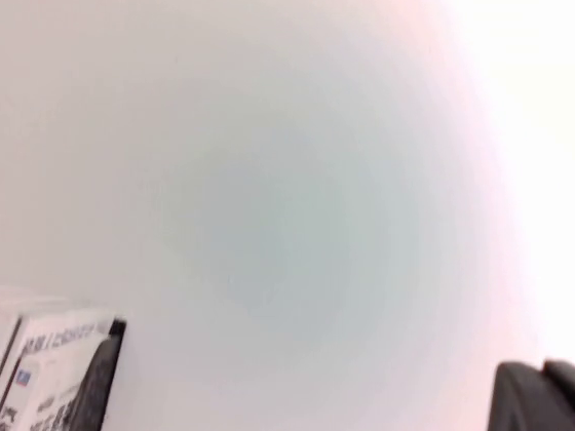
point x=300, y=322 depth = 53.3 cm
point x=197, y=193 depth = 54.1 cm
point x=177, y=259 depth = 53.9 cm
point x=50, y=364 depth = 36.8 cm
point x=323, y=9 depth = 54.5 cm
